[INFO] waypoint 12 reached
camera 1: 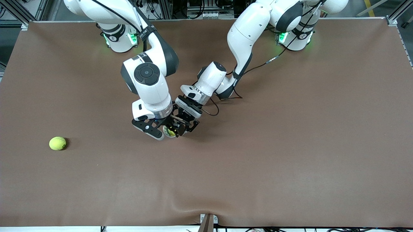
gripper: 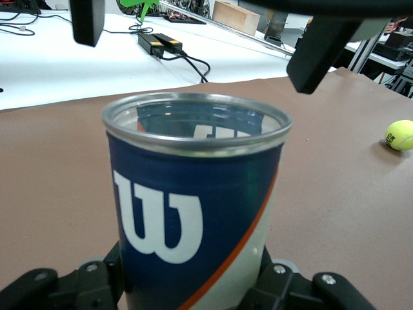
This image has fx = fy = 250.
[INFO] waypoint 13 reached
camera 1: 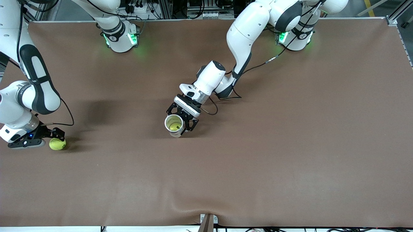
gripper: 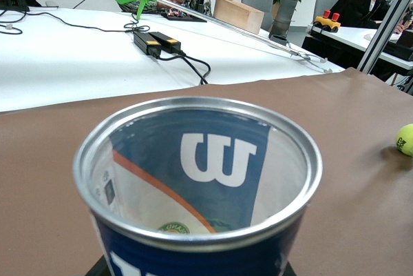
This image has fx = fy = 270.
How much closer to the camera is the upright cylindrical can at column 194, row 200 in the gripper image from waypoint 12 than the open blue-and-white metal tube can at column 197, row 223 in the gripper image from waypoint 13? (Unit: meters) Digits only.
0.071
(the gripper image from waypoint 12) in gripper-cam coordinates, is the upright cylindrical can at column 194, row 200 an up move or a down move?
up
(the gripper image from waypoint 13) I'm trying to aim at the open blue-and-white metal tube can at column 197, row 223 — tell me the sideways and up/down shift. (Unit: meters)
0.001 right / 0.029 up
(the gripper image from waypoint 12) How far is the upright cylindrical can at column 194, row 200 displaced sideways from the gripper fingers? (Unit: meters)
0.006 right
